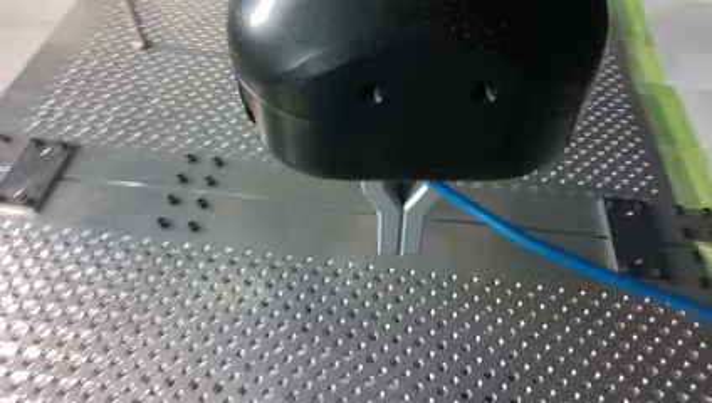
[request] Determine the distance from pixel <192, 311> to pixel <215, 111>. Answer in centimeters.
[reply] 26.5 centimeters
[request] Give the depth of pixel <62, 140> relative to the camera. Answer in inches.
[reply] 22.5 inches
